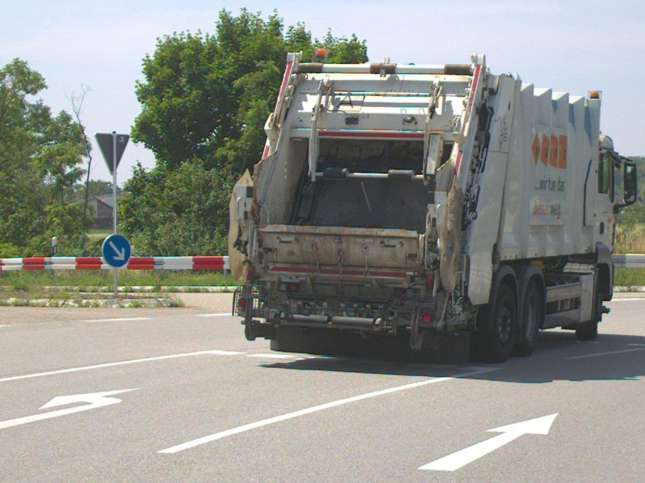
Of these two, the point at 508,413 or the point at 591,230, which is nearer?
the point at 508,413

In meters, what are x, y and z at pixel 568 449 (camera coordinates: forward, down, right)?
(14.92, 1.52, 1.81)

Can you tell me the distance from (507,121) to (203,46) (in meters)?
44.0

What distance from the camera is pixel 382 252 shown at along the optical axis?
22.2 meters

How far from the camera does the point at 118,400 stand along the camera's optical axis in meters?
17.7

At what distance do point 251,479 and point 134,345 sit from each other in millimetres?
12647

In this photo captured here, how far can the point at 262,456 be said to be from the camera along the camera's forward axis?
14.1 m

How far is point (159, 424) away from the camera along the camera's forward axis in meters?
16.1

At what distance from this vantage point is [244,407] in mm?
17618

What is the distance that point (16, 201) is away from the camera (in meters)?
72.0

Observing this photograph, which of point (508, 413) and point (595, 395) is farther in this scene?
point (595, 395)

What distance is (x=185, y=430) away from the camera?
1562cm

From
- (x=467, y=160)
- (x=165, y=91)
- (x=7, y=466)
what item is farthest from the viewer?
(x=165, y=91)

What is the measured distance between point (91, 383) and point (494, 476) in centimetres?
715

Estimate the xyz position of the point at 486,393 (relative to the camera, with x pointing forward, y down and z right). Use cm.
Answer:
(1990, 148, 161)

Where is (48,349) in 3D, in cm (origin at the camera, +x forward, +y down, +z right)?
(2364, 125, -318)

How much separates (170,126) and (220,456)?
52.4 m

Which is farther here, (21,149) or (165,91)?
(21,149)

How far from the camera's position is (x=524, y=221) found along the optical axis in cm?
2443

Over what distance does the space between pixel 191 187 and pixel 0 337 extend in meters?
42.2

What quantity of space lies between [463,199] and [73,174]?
4691cm

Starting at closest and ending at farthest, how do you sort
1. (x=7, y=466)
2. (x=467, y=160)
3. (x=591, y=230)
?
(x=7, y=466) → (x=467, y=160) → (x=591, y=230)

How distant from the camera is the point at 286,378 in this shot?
69.1 ft
